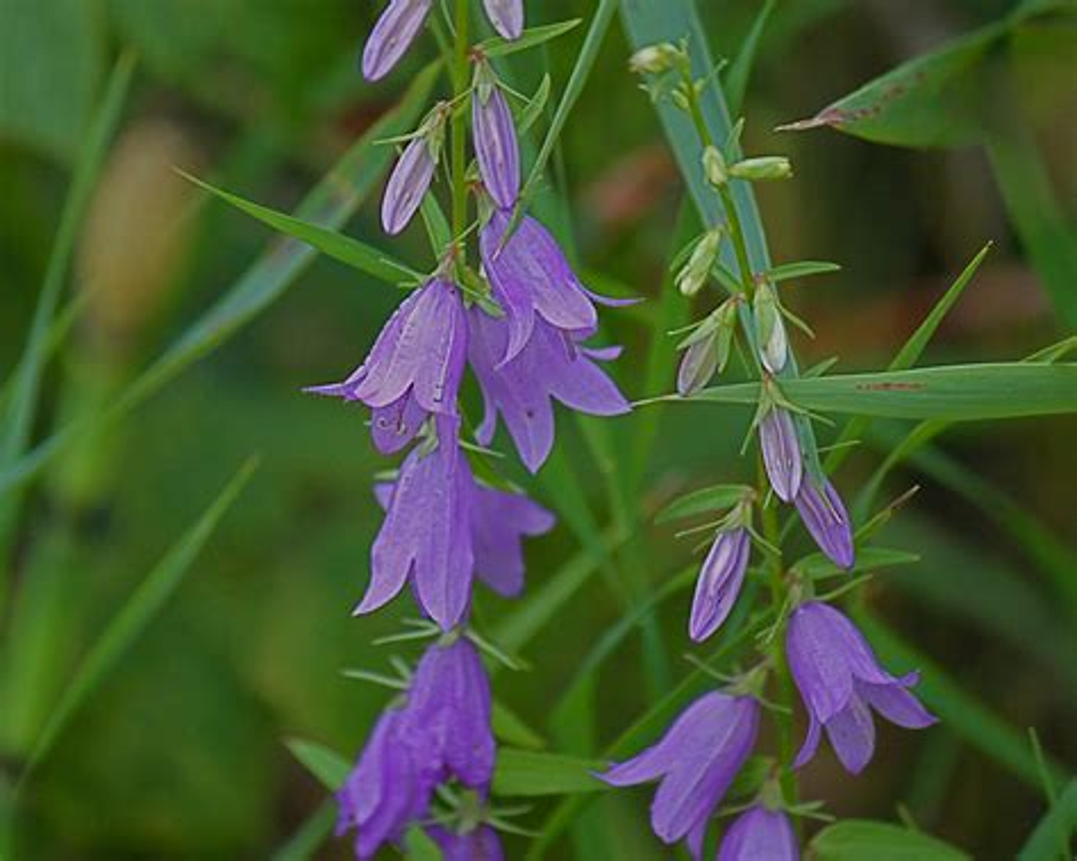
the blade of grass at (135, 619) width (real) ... 5 mm
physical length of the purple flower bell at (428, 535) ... 27 mm
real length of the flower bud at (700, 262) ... 10 mm
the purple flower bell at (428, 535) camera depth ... 443 mm
